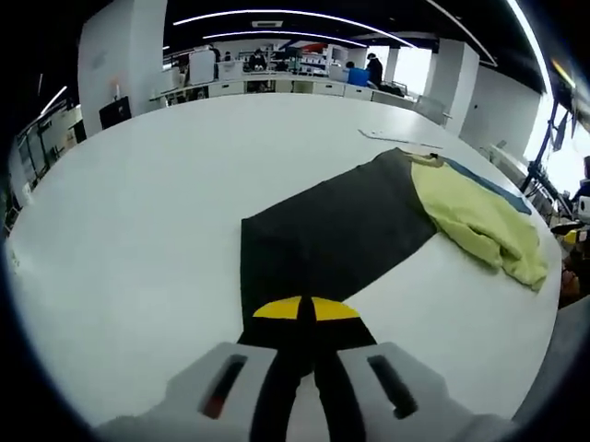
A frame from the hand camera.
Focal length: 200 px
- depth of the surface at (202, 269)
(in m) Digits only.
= 0.14
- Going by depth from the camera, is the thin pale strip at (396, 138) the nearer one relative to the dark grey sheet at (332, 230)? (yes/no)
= No
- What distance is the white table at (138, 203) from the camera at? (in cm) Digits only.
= 18
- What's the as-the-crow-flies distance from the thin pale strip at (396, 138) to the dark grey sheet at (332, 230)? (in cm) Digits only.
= 39
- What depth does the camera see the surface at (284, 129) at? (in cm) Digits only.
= 38
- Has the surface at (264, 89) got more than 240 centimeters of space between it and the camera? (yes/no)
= Yes
